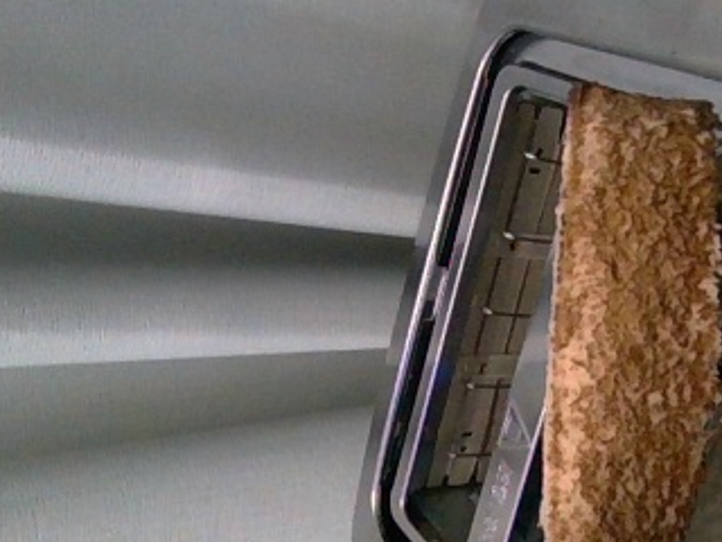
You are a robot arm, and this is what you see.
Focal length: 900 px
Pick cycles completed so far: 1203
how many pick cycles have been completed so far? 1203 pick cycles have been completed so far.
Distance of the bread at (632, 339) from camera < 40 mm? no
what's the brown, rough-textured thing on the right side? It looks like a slice of bread.
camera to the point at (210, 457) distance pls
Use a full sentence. The depth of the point at (210, 457) is 356 mm.
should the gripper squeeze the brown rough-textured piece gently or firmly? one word Gently
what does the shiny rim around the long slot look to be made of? It looks like polished metal.
